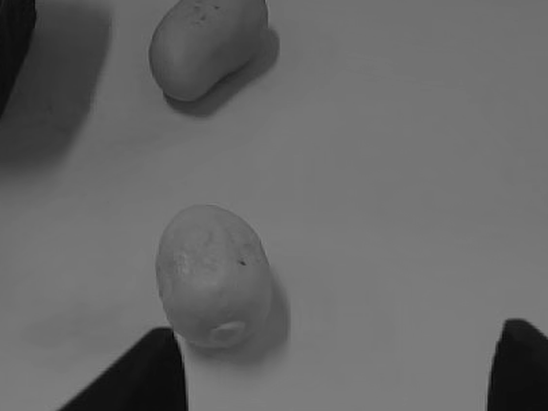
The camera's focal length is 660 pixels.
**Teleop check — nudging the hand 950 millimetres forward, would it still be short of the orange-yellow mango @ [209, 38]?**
No.

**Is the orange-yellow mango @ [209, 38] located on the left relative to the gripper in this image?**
Yes.

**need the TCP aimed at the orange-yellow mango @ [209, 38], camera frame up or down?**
up

